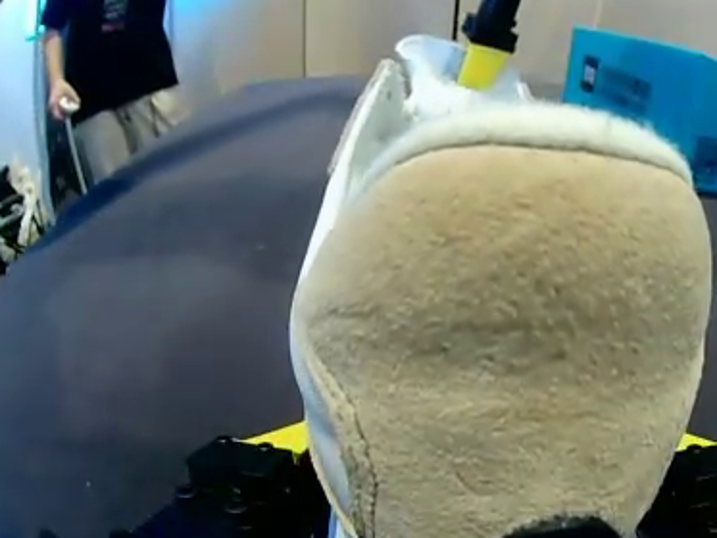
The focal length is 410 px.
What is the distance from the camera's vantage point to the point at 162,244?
0.912ft

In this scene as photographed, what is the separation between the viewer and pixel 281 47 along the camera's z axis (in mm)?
1757

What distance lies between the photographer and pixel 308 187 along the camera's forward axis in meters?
0.33

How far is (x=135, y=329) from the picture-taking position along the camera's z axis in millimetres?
206

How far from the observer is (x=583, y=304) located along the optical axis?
0.159ft

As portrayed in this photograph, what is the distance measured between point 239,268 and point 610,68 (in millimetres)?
490

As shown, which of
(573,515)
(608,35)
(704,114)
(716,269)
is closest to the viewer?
(573,515)

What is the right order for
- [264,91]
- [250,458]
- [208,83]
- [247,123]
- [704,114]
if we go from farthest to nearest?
[208,83], [264,91], [247,123], [704,114], [250,458]

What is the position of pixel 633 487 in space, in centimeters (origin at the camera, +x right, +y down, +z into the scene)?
(4.4, 3.8, 5.0)

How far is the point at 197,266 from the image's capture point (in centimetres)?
25.0

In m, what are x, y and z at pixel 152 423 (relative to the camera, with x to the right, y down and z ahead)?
(-0.096, 0.065, 0.155)

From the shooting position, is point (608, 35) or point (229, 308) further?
point (608, 35)

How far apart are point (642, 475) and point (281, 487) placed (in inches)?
2.68

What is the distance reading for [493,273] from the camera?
51 mm

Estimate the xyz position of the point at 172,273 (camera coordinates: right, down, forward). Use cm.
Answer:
(-12.4, 0.3, 24.6)

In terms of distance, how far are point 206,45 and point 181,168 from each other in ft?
6.07

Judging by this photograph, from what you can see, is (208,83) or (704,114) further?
(208,83)

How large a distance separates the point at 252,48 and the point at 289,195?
1855 millimetres

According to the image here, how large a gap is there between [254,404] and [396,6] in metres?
1.69

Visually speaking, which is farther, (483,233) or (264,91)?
(264,91)

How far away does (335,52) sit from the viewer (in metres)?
1.67

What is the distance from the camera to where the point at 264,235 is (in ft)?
0.89

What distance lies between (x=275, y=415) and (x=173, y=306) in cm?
10.4
